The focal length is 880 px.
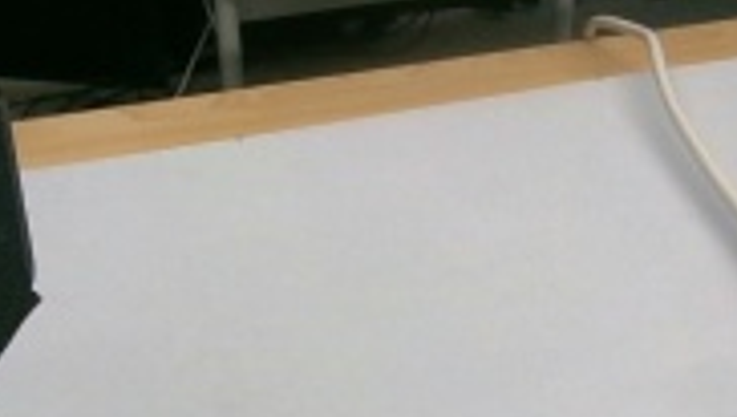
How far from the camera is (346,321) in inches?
12.98

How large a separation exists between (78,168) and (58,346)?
139 millimetres

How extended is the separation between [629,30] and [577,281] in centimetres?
24.1

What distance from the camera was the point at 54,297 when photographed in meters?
0.347

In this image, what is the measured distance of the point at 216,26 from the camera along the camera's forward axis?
6.517 feet

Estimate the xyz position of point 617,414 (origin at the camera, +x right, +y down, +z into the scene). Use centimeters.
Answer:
(8.0, 6.6, 28.3)

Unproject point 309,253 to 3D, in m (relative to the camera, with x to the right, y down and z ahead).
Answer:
(-0.024, 0.018, 0.368)

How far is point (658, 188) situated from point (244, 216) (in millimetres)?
189

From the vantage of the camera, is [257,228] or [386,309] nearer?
[386,309]

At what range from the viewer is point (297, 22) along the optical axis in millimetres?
2364

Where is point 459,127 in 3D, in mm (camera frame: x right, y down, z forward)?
(48, -43, 464)

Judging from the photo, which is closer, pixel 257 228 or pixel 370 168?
pixel 257 228

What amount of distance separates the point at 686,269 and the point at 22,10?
179.7 cm

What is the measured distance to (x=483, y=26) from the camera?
7.441 ft

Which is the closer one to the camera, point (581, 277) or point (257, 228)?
point (581, 277)

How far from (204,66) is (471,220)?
1.723m

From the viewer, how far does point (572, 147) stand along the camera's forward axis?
439 mm

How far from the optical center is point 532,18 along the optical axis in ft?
7.357

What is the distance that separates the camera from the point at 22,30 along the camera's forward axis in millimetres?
1883

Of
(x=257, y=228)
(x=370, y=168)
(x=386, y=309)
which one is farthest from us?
(x=370, y=168)

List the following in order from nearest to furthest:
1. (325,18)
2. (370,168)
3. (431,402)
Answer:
(431,402) → (370,168) → (325,18)

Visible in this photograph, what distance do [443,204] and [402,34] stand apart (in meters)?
1.968

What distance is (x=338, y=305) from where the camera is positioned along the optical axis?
0.338 m
